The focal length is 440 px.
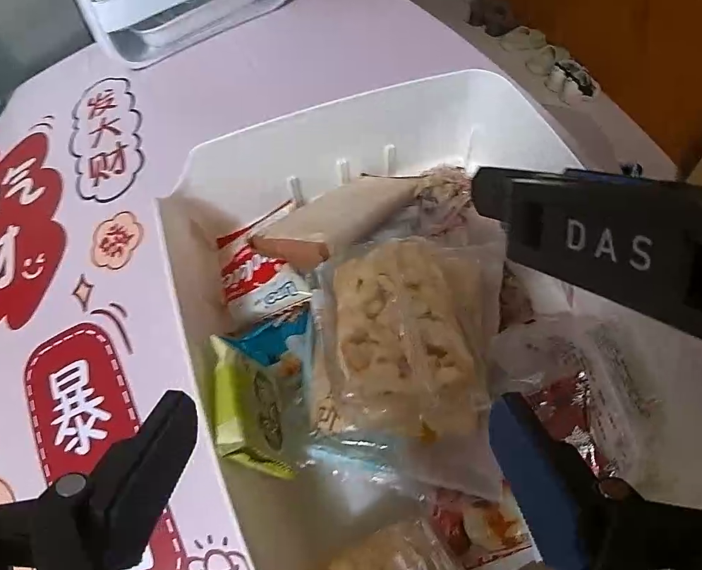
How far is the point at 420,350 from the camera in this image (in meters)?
0.185

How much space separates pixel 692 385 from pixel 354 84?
0.378 meters

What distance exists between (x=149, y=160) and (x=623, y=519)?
41.4 centimetres

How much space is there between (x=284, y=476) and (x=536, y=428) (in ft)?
0.445

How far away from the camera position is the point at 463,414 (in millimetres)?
193

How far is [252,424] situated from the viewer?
0.177m

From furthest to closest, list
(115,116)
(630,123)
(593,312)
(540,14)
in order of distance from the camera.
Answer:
(540,14) > (630,123) > (115,116) > (593,312)

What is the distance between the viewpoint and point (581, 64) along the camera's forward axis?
1.467 metres

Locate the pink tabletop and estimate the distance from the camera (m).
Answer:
[341,39], 0.434 m

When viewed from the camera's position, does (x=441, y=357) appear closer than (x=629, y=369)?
Yes

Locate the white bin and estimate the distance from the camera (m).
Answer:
(511, 102), 0.267 m

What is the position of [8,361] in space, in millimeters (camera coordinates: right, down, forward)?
(-282, 64, 273)

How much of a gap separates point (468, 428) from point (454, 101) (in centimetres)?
22.0

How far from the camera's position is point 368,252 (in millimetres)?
215

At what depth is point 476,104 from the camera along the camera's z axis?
28.9 centimetres

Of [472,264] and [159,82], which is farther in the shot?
[159,82]

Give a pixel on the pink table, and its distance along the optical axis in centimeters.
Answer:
[285,46], 43.2 centimeters

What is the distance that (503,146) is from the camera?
296 mm

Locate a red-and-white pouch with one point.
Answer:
(250, 282)

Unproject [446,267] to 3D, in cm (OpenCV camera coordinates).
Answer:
(4.9, -0.9, 22.1)

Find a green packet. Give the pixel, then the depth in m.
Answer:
[250,405], 0.185 m

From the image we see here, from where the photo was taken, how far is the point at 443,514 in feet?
0.618
